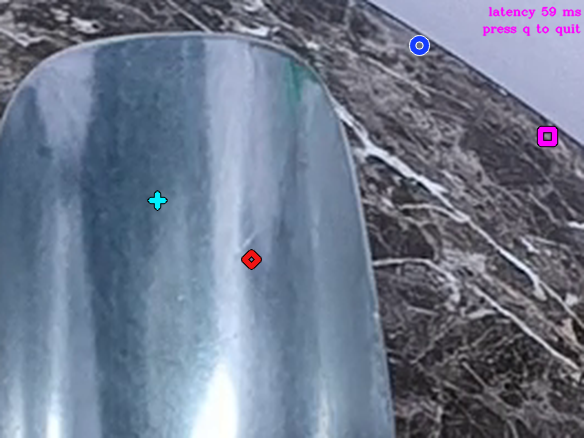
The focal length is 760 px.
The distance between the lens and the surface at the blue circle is 52.7 centimetres.
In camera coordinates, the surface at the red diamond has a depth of 12.2 centimetres.
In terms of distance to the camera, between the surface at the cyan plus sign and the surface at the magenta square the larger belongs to the surface at the magenta square.
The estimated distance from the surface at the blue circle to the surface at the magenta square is 11.7 centimetres.
